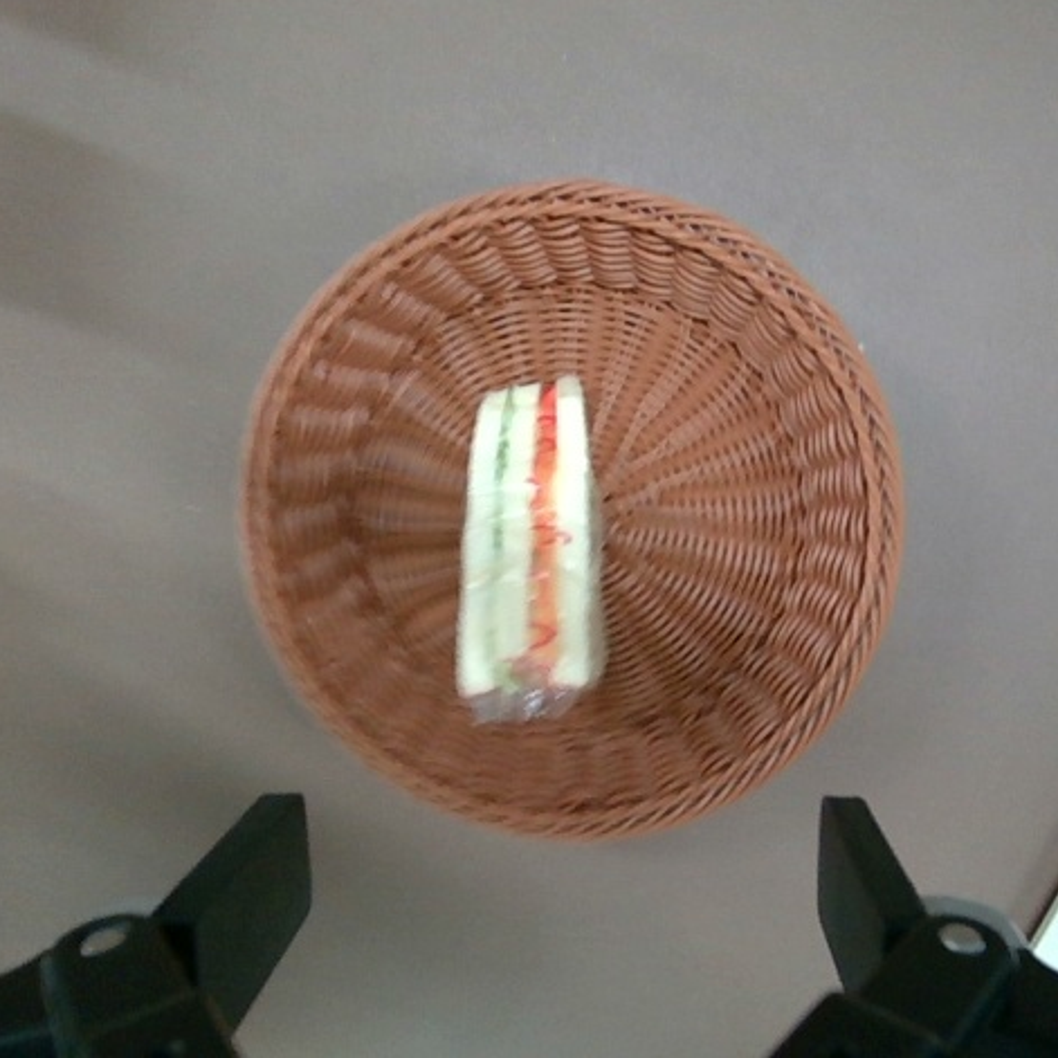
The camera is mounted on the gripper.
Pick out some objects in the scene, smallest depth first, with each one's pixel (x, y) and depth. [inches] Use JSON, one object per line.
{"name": "wrapped sandwich", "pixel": [529, 621], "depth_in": 12.9}
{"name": "brown wicker basket", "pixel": [746, 466], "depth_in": 16.5}

